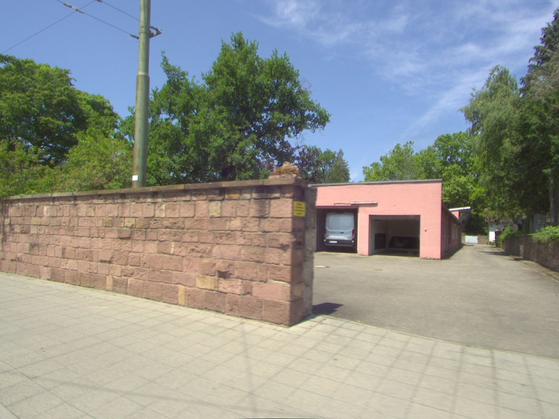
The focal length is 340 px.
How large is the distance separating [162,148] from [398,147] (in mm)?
61407

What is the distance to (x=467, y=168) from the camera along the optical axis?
76464 millimetres

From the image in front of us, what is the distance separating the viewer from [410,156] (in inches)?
3089

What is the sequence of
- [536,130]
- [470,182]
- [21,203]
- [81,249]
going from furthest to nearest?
[470,182] → [536,130] → [21,203] → [81,249]

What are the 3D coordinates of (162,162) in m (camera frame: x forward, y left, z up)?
(25.62, 8.77, 3.40)

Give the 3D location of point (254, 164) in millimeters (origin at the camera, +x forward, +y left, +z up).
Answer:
(24829, 1832, 3127)

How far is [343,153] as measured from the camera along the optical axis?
52.5 metres

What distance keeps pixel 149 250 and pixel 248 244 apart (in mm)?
2224

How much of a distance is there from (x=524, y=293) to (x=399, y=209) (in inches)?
429

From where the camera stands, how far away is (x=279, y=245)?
15.5ft

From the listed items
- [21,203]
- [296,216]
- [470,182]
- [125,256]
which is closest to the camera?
[296,216]

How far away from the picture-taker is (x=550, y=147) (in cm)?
1680

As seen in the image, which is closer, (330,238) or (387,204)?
(387,204)

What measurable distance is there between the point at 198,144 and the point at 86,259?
18.0 m

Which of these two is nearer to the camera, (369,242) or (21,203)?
(21,203)

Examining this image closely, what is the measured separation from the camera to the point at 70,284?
7.28 m

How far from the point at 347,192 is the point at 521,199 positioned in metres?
10.5

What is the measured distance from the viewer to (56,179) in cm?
966

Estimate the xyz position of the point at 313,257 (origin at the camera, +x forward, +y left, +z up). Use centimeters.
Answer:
(532, -53, -71)

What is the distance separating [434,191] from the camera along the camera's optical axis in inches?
714

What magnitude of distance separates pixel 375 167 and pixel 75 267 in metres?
77.0

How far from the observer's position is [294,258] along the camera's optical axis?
4.71 metres

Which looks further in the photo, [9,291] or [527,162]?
[527,162]
